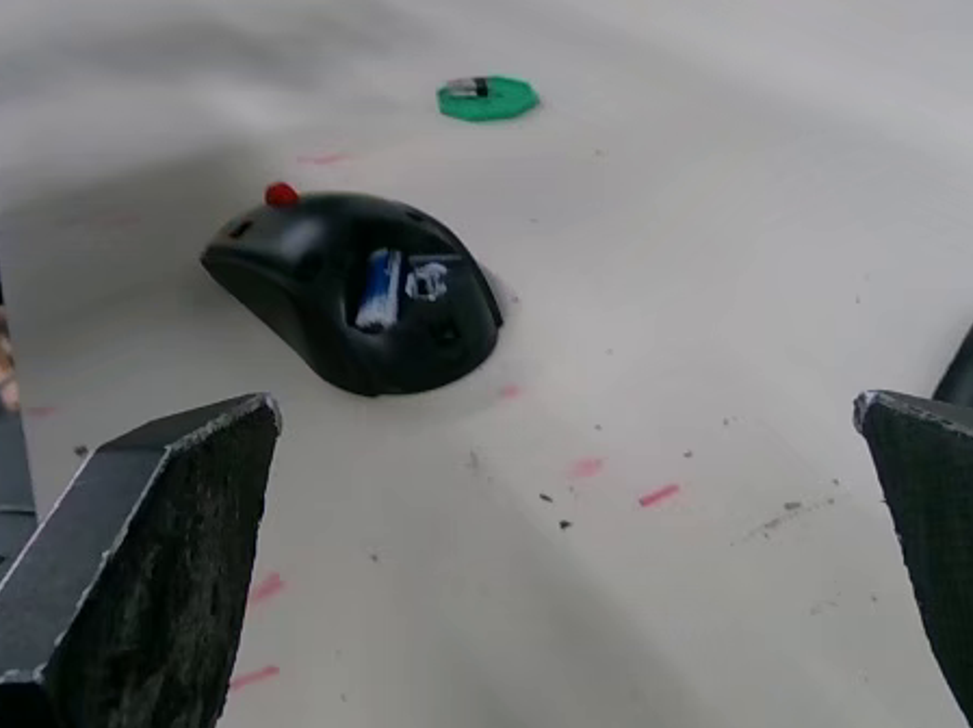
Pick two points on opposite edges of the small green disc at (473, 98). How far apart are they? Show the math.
Real size ~ 4.7 cm
Endpoints: (438, 98), (538, 98)
Apparent size = 538 - 438 = 100 px
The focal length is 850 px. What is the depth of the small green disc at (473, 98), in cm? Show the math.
Depth = focal length * real size / apparent size = 850 * 4.7 / 100 = 40.0 cm
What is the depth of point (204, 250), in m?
0.28
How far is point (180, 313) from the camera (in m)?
0.28
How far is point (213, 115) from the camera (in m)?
0.41
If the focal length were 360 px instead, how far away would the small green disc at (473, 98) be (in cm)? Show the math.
Depth = focal length * real size / apparent size = 360 * 4.7 / 100 = 16.9 cm
